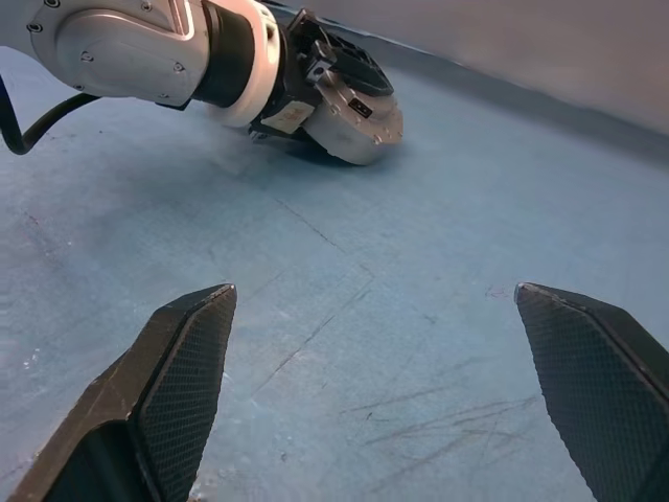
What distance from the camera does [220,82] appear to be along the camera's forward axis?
22.8 cm

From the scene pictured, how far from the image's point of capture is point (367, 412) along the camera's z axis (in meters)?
0.16

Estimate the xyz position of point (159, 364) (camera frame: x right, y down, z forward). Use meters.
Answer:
(-0.028, 0.019, 0.068)

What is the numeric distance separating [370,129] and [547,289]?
0.22m

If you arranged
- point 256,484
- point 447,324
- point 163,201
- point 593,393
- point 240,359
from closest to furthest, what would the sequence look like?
point 593,393 → point 256,484 → point 240,359 → point 447,324 → point 163,201

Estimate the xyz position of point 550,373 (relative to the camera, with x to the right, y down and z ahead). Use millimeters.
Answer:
(48, 27, 88)

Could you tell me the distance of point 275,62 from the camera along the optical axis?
236 mm

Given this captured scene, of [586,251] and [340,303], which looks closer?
[340,303]

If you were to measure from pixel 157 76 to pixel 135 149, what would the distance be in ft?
0.32

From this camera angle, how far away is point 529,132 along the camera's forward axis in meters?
0.41

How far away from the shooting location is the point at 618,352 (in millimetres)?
69

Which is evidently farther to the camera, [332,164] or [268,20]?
[332,164]

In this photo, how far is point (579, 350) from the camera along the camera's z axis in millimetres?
79

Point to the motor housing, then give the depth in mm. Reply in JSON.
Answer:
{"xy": [351, 99], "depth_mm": 277}

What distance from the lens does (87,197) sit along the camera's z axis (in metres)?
0.24

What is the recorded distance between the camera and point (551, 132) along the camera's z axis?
0.42m

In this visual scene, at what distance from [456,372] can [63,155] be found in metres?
0.27

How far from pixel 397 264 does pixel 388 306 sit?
38mm
